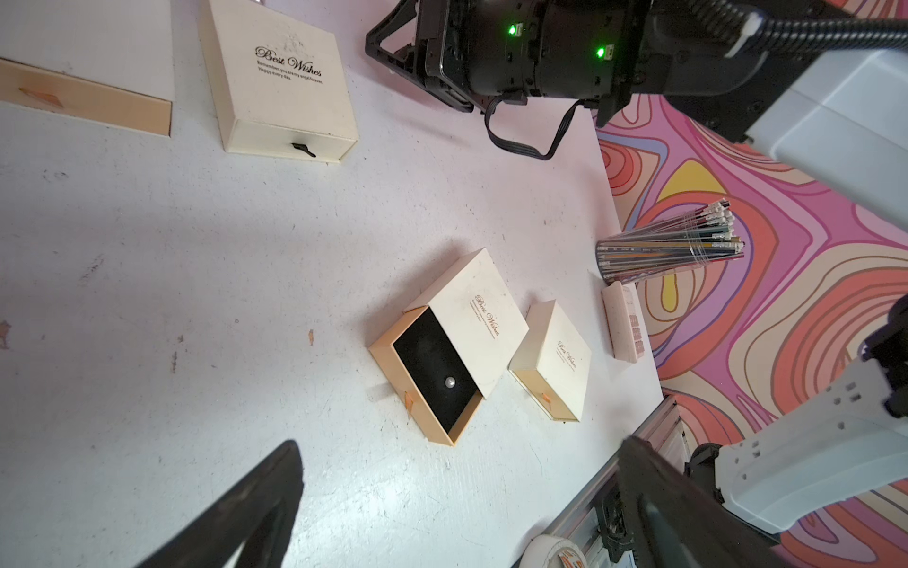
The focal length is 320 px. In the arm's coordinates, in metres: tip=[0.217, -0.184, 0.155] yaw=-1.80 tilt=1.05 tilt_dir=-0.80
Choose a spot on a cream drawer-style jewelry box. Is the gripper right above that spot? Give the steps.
Cream drawer-style jewelry box: pixel (471, 314)
Where the gripper would land: (293, 431)
Error right in the picture ≈ 0.119 m
Error up in the picture ≈ 0.081 m
Picture right, in the arm's axes = (cos(yaw), sin(yaw)) = (cos(-1.80), sin(-1.80)) = (-0.227, -0.974)
Picture up, in the arm's axes = (-sin(yaw), cos(yaw)) = (0.974, -0.227)
Move = error right × picture right + error up × picture up = 0.119 × (-0.227, -0.974) + 0.081 × (0.974, -0.227) = (0.052, -0.134) m
Target = tip + move = (0.217, -0.184) + (0.052, -0.134) = (0.269, -0.318) m
Distance to move = √(0.052² + (-0.134)²) = 0.144 m
Lined up (within 0.02 m)? 0.144 ≥ 0.02, so no
